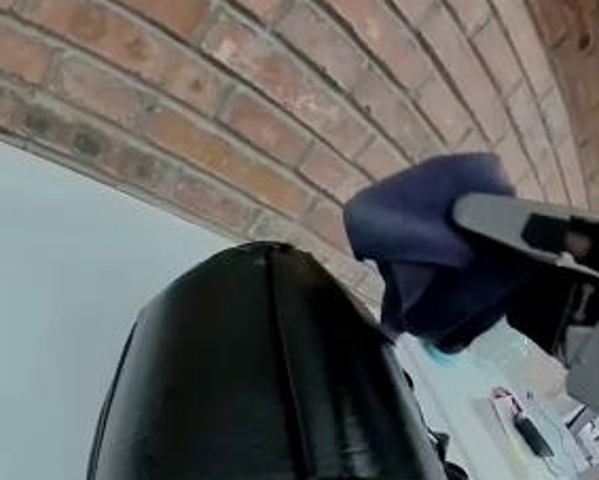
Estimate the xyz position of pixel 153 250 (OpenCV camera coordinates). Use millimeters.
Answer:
(-162, 7, 348)

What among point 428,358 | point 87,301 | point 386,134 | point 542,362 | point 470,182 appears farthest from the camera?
point 542,362

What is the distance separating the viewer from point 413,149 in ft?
1.553

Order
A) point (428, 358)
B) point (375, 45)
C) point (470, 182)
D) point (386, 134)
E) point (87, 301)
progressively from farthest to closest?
point (428, 358) → point (386, 134) → point (375, 45) → point (87, 301) → point (470, 182)

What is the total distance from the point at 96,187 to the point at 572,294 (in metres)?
0.481

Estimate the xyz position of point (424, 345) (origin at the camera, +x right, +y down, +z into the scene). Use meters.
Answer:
(0.284, 0.232, 0.657)

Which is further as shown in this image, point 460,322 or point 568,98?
point 568,98

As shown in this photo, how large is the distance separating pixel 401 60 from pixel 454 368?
0.650 m

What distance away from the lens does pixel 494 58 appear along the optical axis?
0.412 metres

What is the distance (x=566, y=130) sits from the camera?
509 millimetres

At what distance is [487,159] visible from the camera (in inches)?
8.01

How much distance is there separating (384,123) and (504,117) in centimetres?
22.2

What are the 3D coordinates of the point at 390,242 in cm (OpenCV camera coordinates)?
(6.2, 0.0, 21.5)

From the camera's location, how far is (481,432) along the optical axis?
0.489 m

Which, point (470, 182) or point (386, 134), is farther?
point (386, 134)

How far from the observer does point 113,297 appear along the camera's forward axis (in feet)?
0.850

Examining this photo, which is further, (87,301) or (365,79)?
(365,79)

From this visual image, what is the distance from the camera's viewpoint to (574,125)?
0.506 metres

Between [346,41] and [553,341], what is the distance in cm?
38.3

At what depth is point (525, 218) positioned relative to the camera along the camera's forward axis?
16.0cm

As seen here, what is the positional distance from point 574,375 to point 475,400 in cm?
58.9

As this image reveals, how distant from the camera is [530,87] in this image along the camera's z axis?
44.8 cm

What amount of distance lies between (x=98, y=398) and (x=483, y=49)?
0.588 meters
